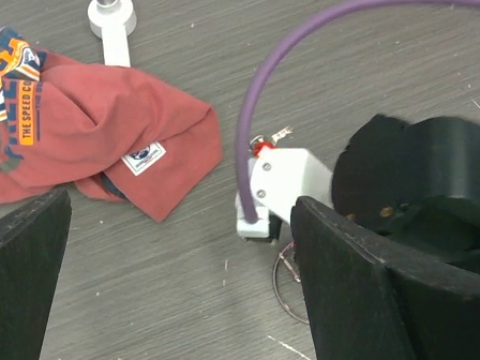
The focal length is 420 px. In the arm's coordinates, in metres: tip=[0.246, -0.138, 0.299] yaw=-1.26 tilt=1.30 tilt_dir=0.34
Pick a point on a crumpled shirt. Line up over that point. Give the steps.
Crumpled shirt: at (111, 124)
Going straight down, the gripper lands at: (211, 288)
Gap right in the picture ≈ -0.083 m
Gap up in the picture ≈ 0.132 m
Picture right, in the arm's axes = (cos(yaw), sin(yaw)) = (cos(-1.26), sin(-1.26)) = (0.306, -0.952)
Picture up, in the arm's axes = (-sin(yaw), cos(yaw)) = (0.952, 0.306)
Move = gap right · picture right + gap up · picture up = -0.083 · (0.306, -0.952) + 0.132 · (0.952, 0.306) = (0.100, 0.119) m
New position = tip + move = (0.246, -0.138) + (0.100, 0.119) = (0.346, -0.019) m
Distance to move = √(0.100² + 0.119²) = 0.155 m
Lined up before moving (within 0.02 m)? 0.155 ≥ 0.02, so no
